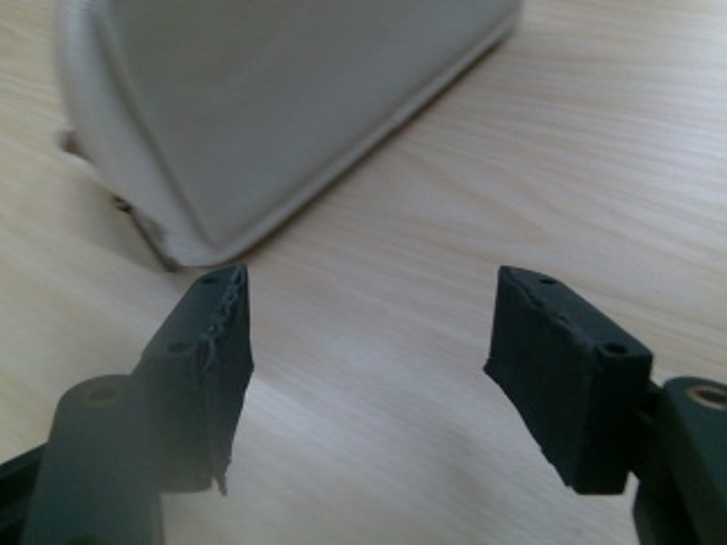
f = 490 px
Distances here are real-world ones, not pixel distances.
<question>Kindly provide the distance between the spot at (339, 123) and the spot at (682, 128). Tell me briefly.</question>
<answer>About 14.3 cm apart.</answer>
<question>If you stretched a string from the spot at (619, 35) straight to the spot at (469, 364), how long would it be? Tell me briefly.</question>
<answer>Approximately 19.9 cm.</answer>
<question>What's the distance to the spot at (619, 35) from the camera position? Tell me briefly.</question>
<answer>Its depth is about 25.3 cm.</answer>
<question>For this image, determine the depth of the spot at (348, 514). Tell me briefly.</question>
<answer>The spot at (348, 514) sits about 13.1 cm away.</answer>
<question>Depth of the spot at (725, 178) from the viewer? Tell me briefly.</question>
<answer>Looks like 19.4 cm.</answer>
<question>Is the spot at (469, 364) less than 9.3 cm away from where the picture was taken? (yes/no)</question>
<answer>No.</answer>
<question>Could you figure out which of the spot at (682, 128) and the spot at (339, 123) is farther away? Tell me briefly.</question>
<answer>Probably the spot at (682, 128).</answer>
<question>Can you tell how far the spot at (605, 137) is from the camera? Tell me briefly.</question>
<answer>The depth is 21.1 cm.</answer>
